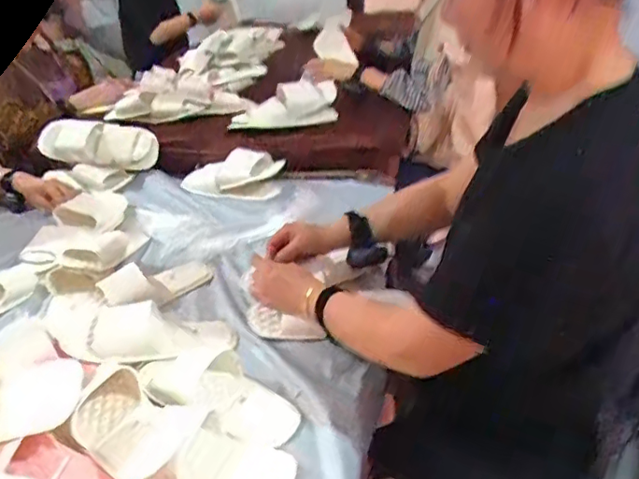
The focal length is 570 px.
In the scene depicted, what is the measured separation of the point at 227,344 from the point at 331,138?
1.958ft

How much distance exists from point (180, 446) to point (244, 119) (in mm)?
816

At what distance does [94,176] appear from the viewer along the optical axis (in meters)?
1.29

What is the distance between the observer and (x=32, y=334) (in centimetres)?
73.5

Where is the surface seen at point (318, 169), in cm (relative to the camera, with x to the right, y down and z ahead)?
(-0.3, -16.5, 134.5)

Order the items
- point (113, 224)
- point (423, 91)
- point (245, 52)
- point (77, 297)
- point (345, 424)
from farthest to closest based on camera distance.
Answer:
1. point (245, 52)
2. point (423, 91)
3. point (113, 224)
4. point (77, 297)
5. point (345, 424)

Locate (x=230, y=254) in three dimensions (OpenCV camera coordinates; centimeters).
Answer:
(-16.3, 2.6, 103.8)

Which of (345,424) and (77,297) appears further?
(77,297)

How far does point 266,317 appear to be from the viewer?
2.814ft

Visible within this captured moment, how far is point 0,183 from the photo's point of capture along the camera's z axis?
4.030 ft

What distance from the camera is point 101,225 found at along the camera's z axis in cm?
113.9

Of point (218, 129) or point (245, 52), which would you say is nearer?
point (218, 129)

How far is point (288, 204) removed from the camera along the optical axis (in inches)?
48.26

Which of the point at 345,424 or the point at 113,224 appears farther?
the point at 113,224

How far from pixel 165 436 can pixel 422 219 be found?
1.998ft

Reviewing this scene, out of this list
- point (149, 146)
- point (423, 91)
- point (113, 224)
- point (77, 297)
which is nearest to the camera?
point (77, 297)

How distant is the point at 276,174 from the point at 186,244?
0.826 feet

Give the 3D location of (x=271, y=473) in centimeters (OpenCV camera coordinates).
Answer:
(-5.5, 26.7, 64.7)

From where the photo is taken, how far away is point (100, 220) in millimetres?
1138

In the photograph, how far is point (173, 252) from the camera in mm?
1043

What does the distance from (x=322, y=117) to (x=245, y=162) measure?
0.690 feet

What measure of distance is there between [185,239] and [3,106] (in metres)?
0.77

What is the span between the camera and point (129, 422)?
2.266 ft
